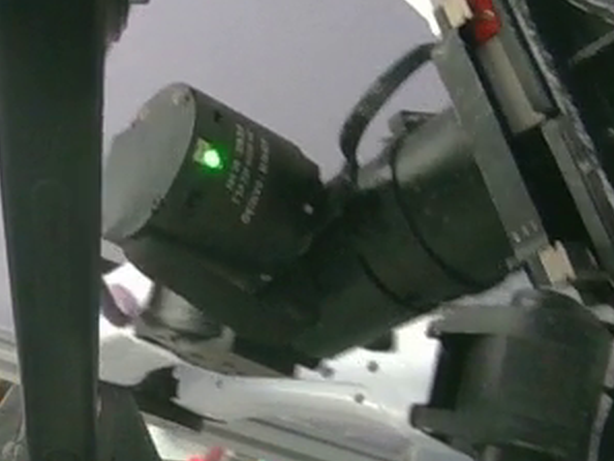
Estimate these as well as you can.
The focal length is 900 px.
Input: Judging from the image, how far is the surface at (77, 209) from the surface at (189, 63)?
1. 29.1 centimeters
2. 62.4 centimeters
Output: 2
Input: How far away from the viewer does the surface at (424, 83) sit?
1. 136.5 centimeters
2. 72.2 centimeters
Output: 2
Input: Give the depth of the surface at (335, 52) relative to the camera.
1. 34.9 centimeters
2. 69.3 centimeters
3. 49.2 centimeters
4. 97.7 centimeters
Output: 2
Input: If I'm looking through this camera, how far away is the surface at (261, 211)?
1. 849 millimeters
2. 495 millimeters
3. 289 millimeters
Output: 3
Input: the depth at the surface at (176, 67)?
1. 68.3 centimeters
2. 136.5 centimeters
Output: 1
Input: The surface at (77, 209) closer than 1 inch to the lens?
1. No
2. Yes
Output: 1
